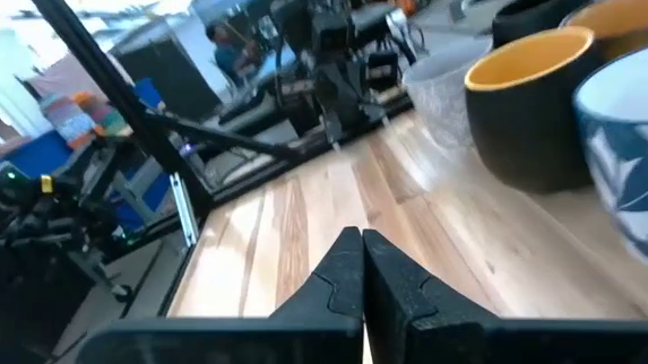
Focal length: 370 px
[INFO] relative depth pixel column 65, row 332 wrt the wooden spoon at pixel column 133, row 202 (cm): no wooden spoon in view
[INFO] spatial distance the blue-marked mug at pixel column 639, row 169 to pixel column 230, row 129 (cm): 107
